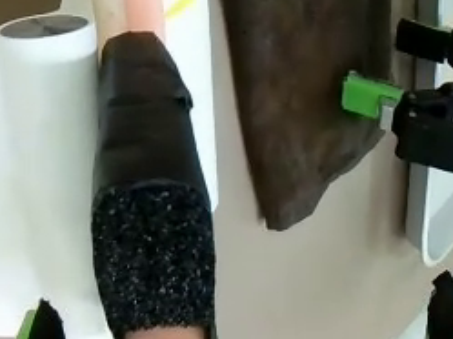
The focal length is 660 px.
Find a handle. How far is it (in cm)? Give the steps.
Position in the image: (157, 288)
Edge pixels: (91, 211), (209, 200)
Span in pixels = √((209 - 91)² + (211 - 200)²) = 119 px
Physical span ≈ 1.9 cm
Depth = focal length · physical span / span in pixels = 660 · 1.9 / 119 = 10.5 cm
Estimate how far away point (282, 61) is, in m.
0.358
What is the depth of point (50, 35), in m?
0.154
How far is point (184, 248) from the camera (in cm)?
10.7
